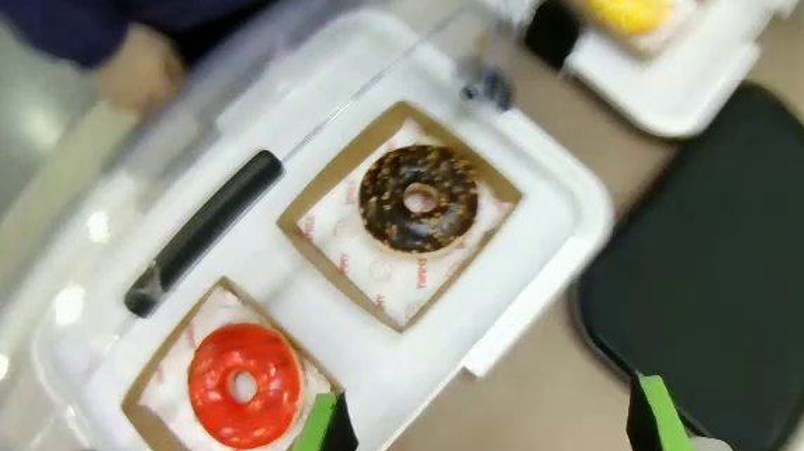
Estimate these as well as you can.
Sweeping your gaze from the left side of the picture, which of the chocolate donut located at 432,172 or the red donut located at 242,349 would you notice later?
the chocolate donut
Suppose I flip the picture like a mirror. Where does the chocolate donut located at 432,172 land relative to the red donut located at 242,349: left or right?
left
